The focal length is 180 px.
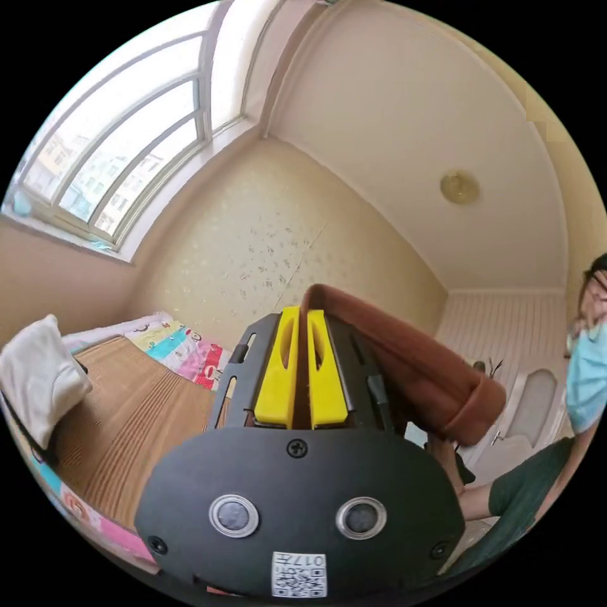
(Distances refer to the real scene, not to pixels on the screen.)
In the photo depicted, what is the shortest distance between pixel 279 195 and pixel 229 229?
0.660 metres

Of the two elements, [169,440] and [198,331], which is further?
[198,331]

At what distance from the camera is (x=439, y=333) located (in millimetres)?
2532

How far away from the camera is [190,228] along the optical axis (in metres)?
1.446

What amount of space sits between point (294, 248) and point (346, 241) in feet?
2.068

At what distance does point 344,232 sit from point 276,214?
808 mm

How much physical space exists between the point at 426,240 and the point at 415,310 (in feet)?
3.412

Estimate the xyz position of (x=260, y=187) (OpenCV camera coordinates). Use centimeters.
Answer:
(-48.3, -132.0, 162.6)

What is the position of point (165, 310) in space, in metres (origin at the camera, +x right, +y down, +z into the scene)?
(-1.379, 0.011, 1.432)

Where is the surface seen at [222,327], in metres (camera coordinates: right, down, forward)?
(-0.812, 0.178, 1.639)

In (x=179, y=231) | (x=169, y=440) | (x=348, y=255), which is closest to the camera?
(x=169, y=440)

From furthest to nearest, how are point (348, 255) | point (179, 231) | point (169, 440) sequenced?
point (348, 255)
point (179, 231)
point (169, 440)

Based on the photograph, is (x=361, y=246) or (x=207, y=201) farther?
(x=361, y=246)

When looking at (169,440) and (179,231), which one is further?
(179,231)

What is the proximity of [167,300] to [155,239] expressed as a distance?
621mm

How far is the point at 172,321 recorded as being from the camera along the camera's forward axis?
137.5cm

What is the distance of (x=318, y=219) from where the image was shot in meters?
1.844

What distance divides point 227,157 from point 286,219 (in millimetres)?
1074

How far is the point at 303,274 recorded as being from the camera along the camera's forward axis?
1838 mm

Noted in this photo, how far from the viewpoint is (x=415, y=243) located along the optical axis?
2.270 m

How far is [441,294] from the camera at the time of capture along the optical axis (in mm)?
2597

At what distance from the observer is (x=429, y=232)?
76.81 inches

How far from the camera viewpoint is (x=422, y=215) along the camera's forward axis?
179.7 centimetres
